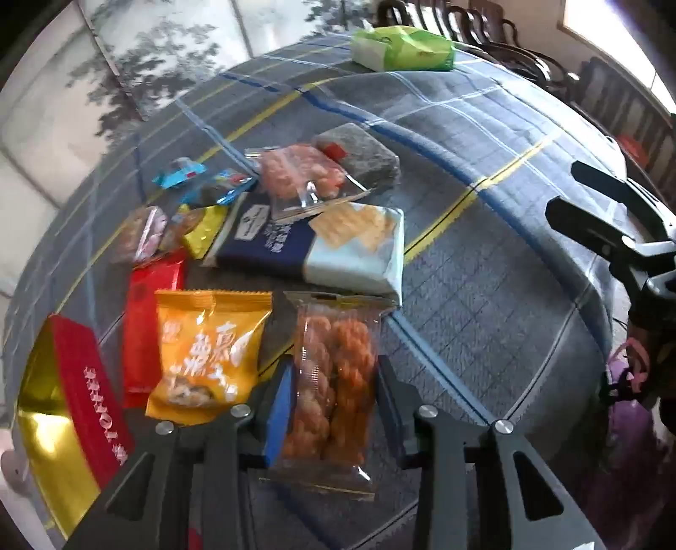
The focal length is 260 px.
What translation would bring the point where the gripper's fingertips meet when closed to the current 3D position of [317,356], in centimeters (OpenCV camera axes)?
(-0.7, -0.7, -2.1)

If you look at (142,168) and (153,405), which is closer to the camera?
(153,405)

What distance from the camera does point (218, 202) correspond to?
0.153m

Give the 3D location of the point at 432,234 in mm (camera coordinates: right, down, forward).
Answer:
(57, -33, 140)

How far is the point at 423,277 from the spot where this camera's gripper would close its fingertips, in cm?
6.4

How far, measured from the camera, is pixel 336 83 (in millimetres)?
212

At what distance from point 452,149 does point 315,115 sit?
0.129 m

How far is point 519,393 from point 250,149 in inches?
10.36

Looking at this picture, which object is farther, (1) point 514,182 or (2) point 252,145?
(2) point 252,145

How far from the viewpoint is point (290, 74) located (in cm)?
26.5

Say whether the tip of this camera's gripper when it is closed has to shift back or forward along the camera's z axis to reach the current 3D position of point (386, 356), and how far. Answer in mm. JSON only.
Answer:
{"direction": "back", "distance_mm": 22}

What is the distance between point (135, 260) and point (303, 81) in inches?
11.07

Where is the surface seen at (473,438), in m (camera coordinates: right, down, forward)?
(0.044, 0.046, 0.063)

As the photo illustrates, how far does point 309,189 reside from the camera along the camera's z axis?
14.0 cm

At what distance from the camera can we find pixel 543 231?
12.9 cm

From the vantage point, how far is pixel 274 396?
8.3cm

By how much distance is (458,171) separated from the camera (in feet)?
0.502

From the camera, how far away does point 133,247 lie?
150 millimetres

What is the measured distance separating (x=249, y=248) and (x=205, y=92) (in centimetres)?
40.1

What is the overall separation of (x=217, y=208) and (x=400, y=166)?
127 millimetres

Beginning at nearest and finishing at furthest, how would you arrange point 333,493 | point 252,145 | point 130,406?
point 333,493
point 130,406
point 252,145

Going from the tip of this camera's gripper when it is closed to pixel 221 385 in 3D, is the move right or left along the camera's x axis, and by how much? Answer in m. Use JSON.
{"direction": "left", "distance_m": 0.049}

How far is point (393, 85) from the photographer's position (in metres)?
0.205

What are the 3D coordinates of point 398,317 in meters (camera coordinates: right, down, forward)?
(0.032, 0.012, 0.126)

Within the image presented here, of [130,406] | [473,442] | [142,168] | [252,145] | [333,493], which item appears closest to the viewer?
[473,442]

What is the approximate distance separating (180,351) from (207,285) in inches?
2.15

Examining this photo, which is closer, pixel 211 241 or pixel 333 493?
pixel 333 493
